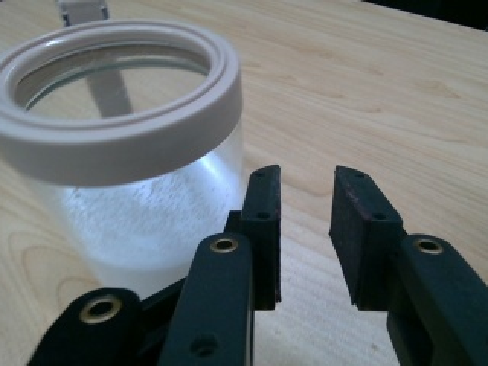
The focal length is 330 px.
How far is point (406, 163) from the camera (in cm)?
21.7
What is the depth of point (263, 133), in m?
0.23
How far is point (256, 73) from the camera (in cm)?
29.2
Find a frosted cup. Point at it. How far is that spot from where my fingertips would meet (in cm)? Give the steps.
Where the fingertips would meet: pixel (306, 202), depth ~ 11.2 cm
Frosted cup: pixel (105, 102), depth ~ 13.9 cm
Forward = object depth - fingertip depth = 13.9 - 11.2 = 2.7 cm
Right of the fingertips ~ -8.2 cm
Down from the fingertips ~ -4.0 cm
Total distance = sqrt(forward**2 + right**2 + down**2) = sqrt(2.7**2 + (-8.2)**2 + (-4.0)**2) = 9.5 cm
